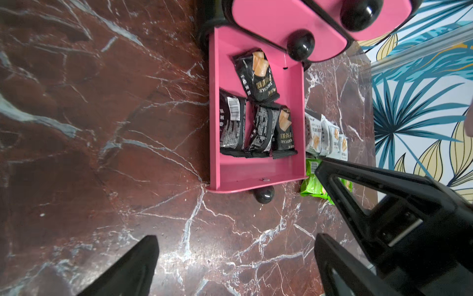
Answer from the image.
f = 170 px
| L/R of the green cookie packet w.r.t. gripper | right |
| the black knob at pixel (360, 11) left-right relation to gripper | right |
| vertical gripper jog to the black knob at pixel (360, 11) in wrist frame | up by 12.1 cm |
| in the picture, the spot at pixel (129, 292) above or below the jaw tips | below |
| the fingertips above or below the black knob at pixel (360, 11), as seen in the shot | below |
